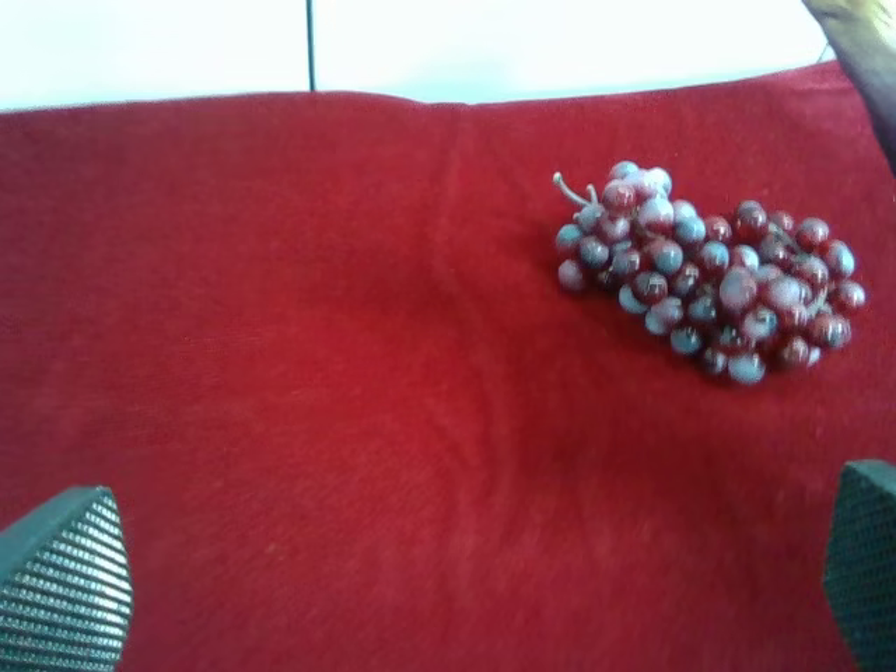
<question>what depth is the stem at <570, 195> at</question>
<answer>approx. 498 millimeters</answer>
<question>Camera view: the stem at <570, 195> left or right of the gripper?</question>
<answer>right</answer>
